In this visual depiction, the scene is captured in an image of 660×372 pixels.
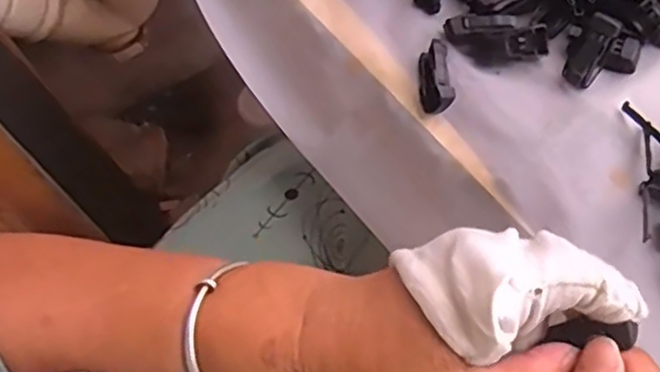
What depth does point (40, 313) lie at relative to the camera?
29.1 centimetres

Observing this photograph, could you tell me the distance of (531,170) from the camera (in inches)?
15.11

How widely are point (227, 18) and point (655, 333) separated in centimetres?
35.0

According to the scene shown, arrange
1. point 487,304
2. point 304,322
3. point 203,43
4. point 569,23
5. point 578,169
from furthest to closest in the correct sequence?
point 203,43 > point 569,23 > point 578,169 > point 304,322 > point 487,304

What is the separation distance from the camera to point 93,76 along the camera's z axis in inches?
36.89

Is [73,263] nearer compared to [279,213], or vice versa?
[73,263]

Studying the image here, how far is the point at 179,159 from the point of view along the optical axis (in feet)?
3.255

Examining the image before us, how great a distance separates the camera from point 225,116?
99.6 cm

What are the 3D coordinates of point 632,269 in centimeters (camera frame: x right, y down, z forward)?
(16.8, 4.7, 35.3)

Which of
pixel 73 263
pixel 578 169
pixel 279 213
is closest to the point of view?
pixel 73 263

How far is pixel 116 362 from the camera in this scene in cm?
28.8

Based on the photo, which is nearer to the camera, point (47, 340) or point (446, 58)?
point (47, 340)

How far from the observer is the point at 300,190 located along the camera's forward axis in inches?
19.56

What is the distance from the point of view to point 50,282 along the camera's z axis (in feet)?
0.976

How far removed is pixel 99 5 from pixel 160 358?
53.9cm

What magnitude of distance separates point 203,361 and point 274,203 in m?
0.214

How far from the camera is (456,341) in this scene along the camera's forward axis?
0.237 m

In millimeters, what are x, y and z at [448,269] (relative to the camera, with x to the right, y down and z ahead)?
(44, 31, 245)

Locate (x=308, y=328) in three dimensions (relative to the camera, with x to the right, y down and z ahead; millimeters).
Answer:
(-7, 54, 266)

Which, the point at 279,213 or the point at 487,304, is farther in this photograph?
the point at 279,213

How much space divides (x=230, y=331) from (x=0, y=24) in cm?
52.6

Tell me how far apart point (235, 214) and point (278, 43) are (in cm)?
12.3

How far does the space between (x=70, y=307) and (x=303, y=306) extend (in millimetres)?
92
